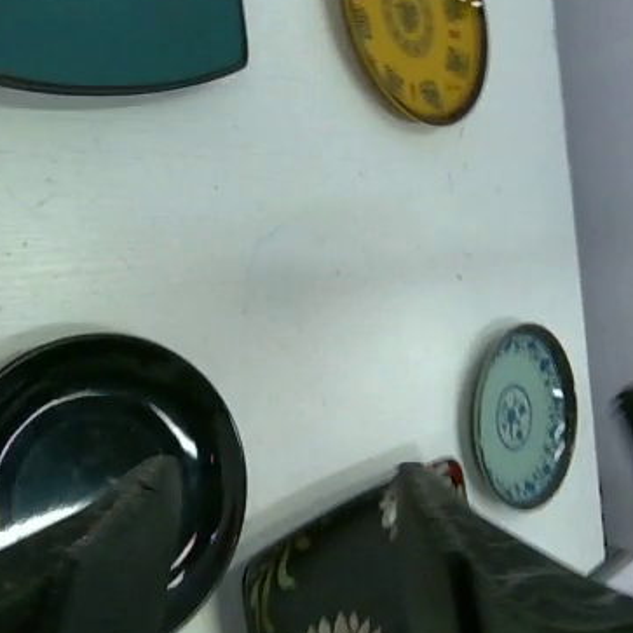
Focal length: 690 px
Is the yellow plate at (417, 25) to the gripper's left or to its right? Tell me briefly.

Pretty sure it's right.

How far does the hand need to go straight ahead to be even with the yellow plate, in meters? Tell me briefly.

0.414 m from the fingertips.

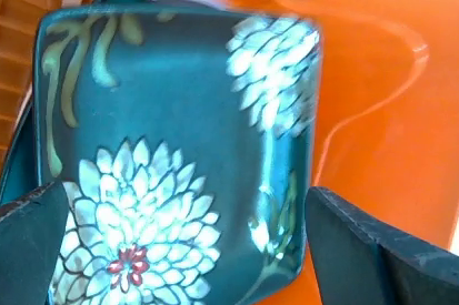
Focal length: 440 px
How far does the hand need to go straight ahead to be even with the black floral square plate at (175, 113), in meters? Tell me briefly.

0.080 m from the fingertips.

